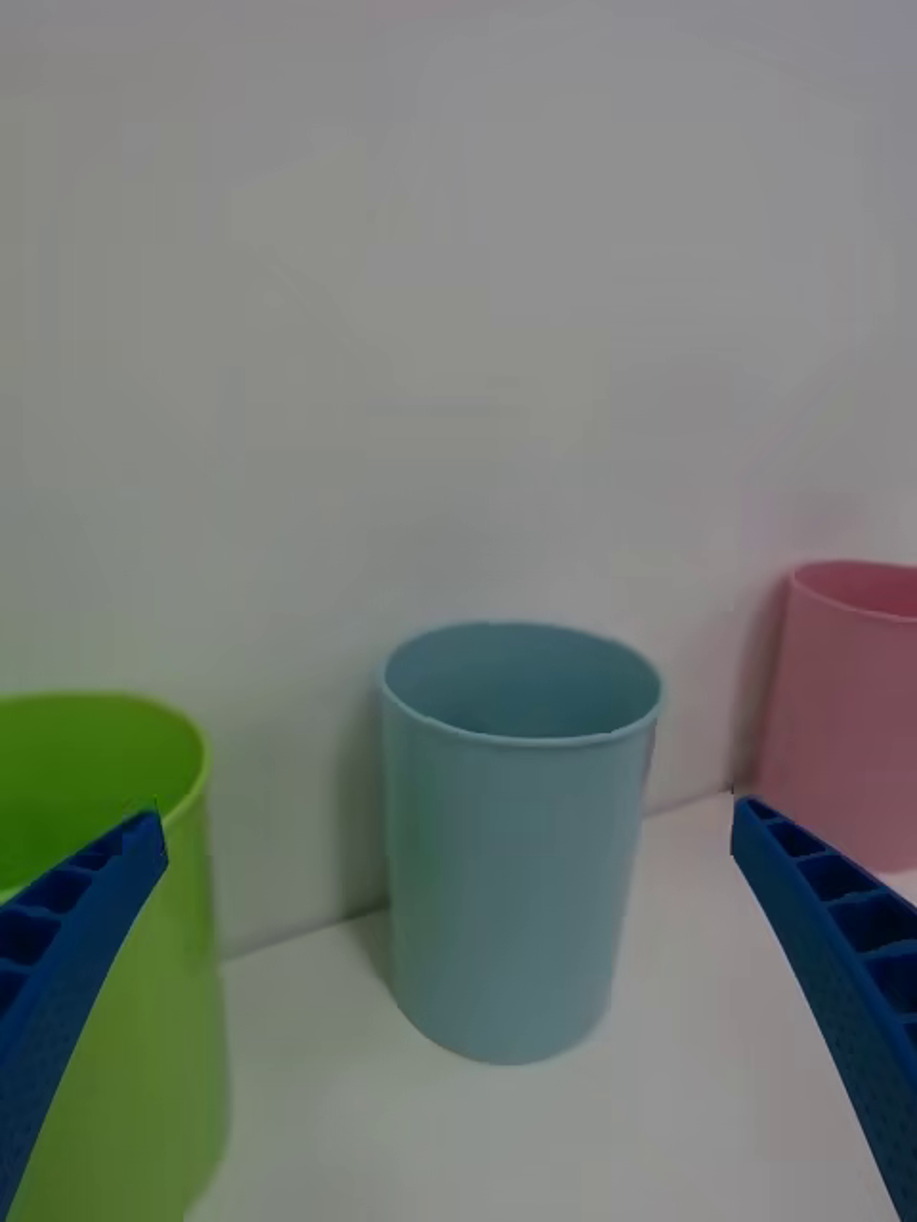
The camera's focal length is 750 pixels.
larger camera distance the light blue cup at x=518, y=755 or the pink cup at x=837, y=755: The pink cup.
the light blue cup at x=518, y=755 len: 10.6 in.
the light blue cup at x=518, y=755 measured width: 5.6 in.
